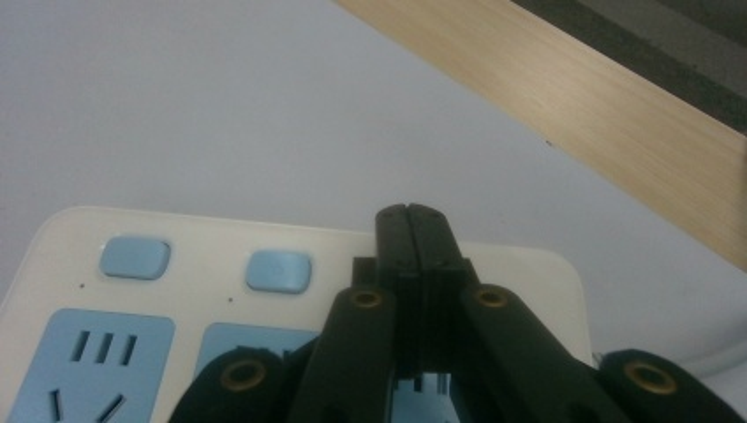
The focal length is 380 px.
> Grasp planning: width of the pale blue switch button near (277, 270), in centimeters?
1.2 cm
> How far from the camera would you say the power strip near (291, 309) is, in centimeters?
10.9 cm
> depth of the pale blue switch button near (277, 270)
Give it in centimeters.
11.2 cm
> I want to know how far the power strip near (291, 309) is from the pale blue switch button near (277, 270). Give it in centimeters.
1.2 cm
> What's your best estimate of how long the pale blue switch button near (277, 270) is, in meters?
0.019 m
